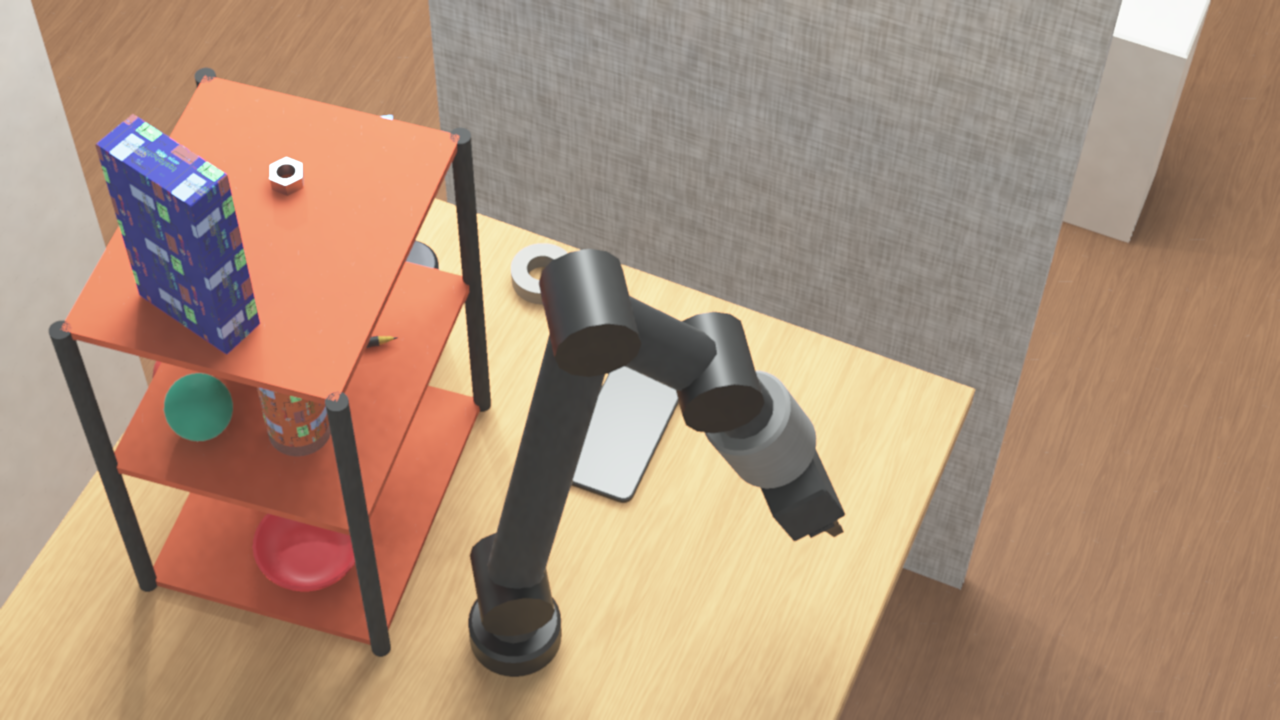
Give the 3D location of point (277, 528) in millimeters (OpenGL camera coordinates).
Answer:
(-335, -156, -1976)

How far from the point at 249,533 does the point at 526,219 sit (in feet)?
2.66

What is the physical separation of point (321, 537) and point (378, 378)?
0.20 metres

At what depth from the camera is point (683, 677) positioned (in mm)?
1915

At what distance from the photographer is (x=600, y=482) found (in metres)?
2.02

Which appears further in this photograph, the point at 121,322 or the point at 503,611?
the point at 503,611

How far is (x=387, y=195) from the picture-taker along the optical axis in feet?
5.67

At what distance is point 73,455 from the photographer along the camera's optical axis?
107.73 inches

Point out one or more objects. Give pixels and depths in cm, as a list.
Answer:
- phone [624, 434]: 205.6 cm
- nut [283, 170]: 173.3 cm

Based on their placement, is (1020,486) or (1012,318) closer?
(1012,318)

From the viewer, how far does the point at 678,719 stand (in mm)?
1890

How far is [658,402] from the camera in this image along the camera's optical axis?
207.8 cm

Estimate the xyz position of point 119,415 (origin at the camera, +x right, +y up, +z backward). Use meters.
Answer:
(-0.686, -0.073, -2.820)

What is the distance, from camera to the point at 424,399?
6.810ft

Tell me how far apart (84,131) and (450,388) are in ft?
5.01

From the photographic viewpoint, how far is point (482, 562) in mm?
1842

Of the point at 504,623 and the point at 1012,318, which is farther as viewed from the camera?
the point at 1012,318

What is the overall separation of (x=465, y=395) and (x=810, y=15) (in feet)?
1.76
